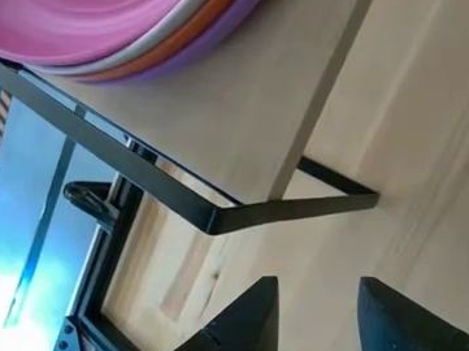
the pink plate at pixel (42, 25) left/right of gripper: left
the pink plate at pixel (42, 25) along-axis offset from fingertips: 8.7 cm
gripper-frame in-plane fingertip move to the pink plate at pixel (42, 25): left 10.9 cm / up 7.3 cm
